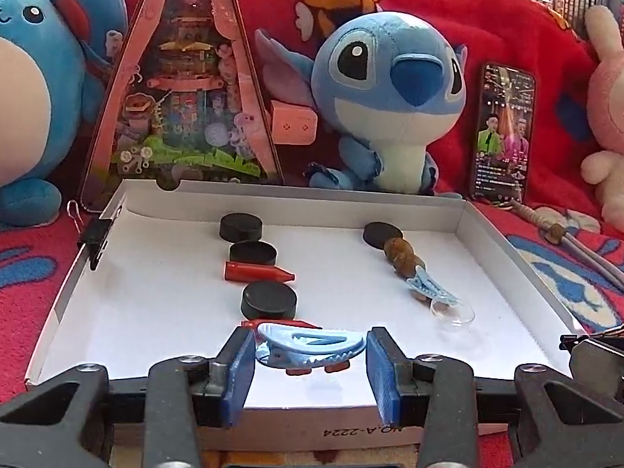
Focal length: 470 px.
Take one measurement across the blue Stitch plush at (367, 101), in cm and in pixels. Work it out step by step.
Real size: about 16.7 cm
Endpoints: (282, 101), (464, 103)
Apparent size = sqrt((464 - 282)^2 + (103 - 101)^2) = 182 px
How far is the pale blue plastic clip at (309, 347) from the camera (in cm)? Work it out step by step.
Real size: about 1.4 cm
Endpoints: (307, 368), (311, 329)
Apparent size = sqrt((311 - 307)^2 + (368 - 329)^2) = 39 px
Distance from the camera = focal length * real size / apparent size = 470 * 1.4 / 39 = 16.9 cm
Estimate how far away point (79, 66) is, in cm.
33.0
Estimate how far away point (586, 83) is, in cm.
52.4
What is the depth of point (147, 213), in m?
0.363
